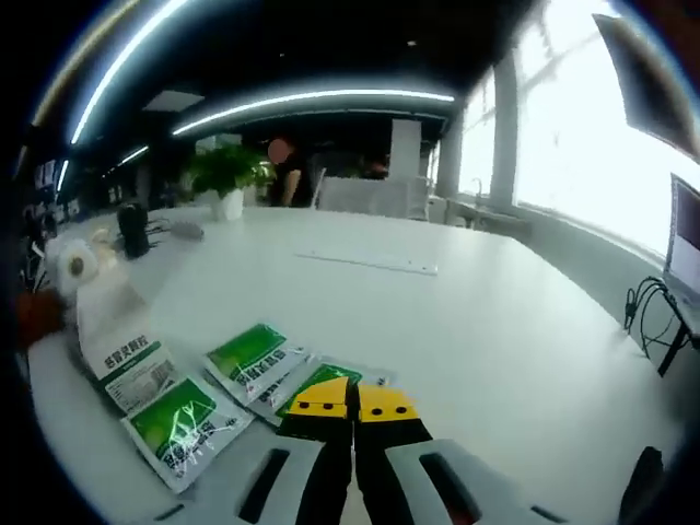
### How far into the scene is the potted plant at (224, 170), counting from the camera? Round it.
66cm

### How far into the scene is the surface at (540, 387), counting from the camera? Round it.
16cm

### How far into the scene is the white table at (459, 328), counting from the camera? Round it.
27cm

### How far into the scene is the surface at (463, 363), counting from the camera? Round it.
21cm

